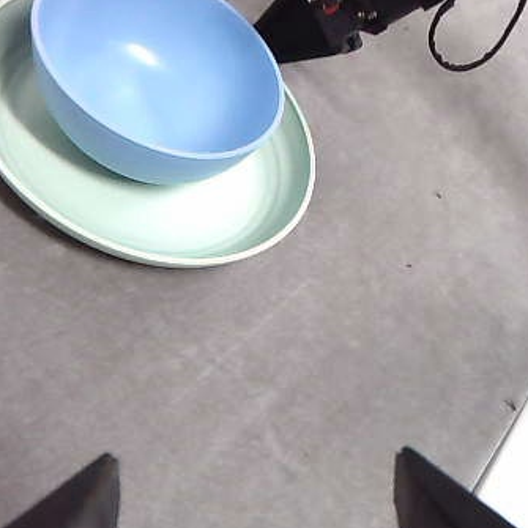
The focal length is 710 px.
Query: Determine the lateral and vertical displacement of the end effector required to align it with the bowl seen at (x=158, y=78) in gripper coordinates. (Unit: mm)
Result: 63 mm left / 45 mm up
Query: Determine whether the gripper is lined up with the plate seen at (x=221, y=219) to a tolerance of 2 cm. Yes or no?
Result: no
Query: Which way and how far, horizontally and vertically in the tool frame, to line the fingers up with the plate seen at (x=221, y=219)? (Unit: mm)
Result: 23 mm left / 30 mm down
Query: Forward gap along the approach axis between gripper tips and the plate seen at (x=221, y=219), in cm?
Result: 30 cm
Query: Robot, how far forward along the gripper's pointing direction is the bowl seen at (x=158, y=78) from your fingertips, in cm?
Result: 36 cm
